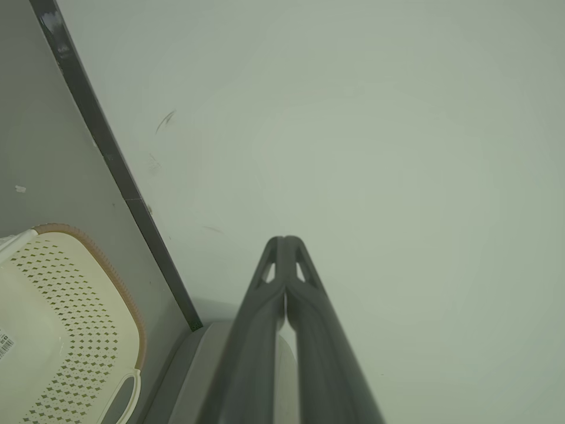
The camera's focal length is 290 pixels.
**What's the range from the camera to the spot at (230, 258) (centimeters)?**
Maybe 71.2 cm.

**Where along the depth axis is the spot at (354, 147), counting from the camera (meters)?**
Looks like 0.499 m.

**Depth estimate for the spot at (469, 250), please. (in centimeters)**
Estimated at 54.1 cm.

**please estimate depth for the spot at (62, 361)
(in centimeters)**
Approximately 44.5 cm.

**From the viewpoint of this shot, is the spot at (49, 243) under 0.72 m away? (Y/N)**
Y.

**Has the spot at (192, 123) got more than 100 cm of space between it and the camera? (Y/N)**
N.

